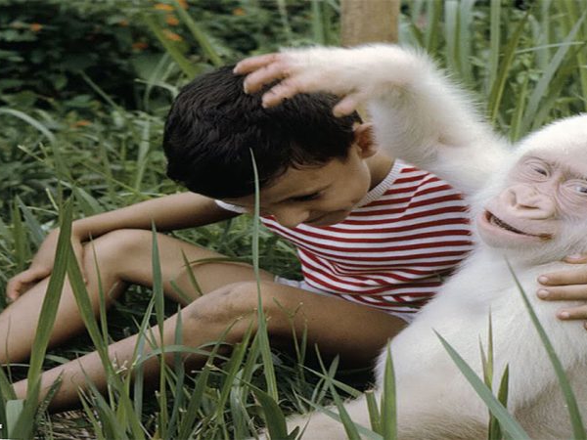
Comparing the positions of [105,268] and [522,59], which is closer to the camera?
[105,268]

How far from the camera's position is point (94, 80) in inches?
222

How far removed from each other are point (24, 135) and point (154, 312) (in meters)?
1.62

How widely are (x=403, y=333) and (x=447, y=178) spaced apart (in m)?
0.40

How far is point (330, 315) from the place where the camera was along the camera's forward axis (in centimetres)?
298

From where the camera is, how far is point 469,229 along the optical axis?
3.04 m

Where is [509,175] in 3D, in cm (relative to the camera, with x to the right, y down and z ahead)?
(48, -10, 260)

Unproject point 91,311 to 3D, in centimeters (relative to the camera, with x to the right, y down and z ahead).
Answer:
(-40, 18, 235)

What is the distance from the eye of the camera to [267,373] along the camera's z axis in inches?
92.7

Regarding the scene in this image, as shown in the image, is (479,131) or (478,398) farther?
(479,131)

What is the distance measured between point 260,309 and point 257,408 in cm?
39

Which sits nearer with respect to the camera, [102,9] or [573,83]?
[573,83]

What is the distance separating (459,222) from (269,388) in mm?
927

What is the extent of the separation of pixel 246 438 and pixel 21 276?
106 cm

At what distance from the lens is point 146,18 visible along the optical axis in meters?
4.05

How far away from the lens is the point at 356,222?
3.13m

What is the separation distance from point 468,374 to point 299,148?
2.97ft

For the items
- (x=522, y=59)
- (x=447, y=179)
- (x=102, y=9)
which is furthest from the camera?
(x=102, y=9)

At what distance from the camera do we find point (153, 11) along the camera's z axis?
5528 mm

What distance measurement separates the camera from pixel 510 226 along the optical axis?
2.46 m

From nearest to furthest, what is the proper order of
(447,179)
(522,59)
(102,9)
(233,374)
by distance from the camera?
1. (233,374)
2. (447,179)
3. (522,59)
4. (102,9)

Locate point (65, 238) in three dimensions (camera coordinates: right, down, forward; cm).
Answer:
(-43, 3, 222)

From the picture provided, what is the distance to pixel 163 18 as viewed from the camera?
222 inches
